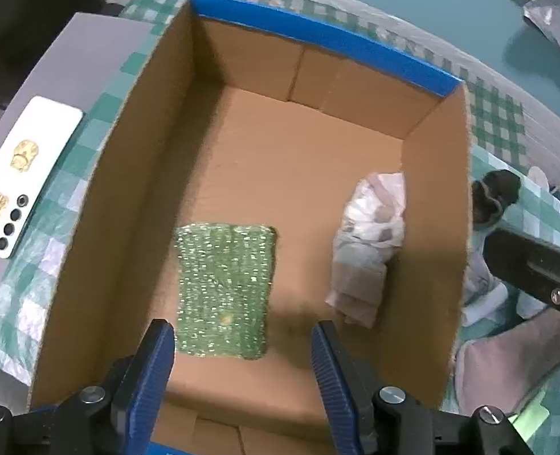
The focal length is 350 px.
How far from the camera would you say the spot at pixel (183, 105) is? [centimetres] 30.8 centimetres
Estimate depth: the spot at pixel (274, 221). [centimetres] 29.8 centimetres
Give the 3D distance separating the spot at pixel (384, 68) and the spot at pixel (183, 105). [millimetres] 185 millimetres
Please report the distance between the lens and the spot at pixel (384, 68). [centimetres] 25.1 centimetres
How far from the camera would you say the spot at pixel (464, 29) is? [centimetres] 72.8 centimetres
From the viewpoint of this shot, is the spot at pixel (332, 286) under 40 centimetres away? yes
